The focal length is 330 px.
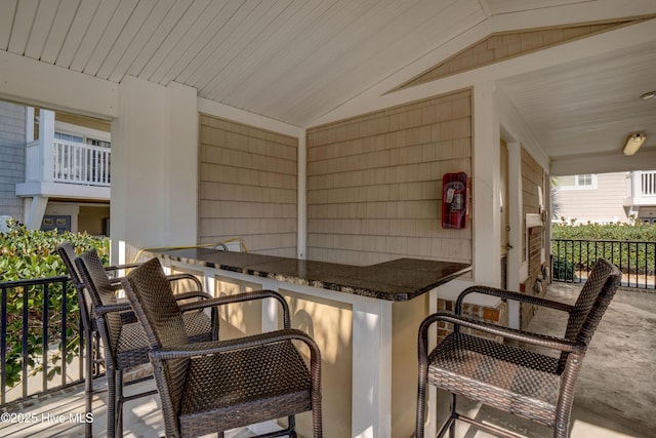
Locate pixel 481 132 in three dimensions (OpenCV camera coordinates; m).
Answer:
(1.51, -0.85, 3.24)

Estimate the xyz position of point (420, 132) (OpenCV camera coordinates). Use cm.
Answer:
(105, -98, 372)

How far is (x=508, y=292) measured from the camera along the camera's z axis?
162 centimetres

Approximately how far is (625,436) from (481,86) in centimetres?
296

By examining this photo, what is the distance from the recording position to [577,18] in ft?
9.32

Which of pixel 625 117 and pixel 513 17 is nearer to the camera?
pixel 513 17

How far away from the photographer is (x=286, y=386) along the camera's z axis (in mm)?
1170

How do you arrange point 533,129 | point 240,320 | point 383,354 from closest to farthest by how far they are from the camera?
1. point 383,354
2. point 240,320
3. point 533,129

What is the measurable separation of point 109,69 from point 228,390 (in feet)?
9.66

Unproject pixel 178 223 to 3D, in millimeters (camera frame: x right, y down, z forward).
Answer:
(-1486, 41, 3273)

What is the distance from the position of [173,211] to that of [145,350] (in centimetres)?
193

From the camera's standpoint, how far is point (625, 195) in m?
11.9

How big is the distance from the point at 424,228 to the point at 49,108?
12.1 feet

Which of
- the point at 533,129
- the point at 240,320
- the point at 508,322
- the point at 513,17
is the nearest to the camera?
the point at 240,320

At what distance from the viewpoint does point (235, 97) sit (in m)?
3.74

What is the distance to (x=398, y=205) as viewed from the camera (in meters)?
3.93

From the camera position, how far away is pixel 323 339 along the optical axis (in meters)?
1.66

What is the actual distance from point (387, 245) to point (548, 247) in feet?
15.4

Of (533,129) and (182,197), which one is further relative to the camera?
(533,129)

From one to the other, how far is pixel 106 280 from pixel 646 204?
15352 mm

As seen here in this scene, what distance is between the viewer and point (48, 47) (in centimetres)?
249

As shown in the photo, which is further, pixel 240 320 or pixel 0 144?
pixel 0 144

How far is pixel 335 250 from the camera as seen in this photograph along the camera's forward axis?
4.52 meters
